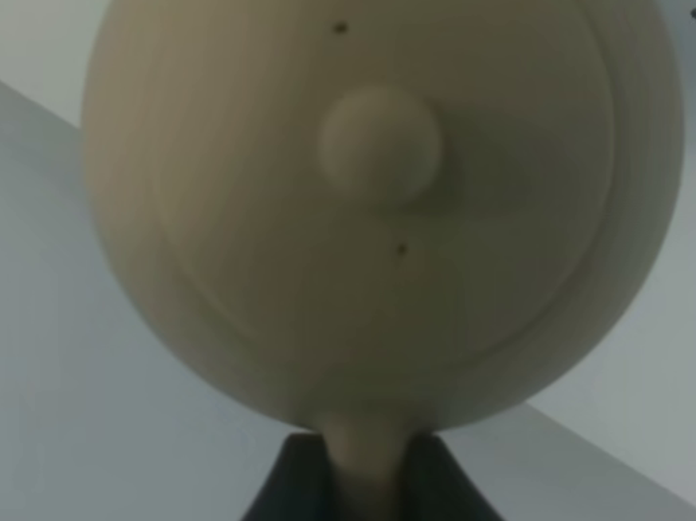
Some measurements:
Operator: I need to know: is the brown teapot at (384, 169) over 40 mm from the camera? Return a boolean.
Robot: true
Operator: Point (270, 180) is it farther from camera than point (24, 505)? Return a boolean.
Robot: false
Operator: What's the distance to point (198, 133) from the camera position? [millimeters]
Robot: around 93 mm
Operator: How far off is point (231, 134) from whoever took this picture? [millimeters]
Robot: around 92 mm
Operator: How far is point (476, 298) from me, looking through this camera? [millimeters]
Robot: around 98 mm
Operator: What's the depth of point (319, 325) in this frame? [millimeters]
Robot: around 95 mm
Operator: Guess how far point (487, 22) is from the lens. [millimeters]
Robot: around 93 mm
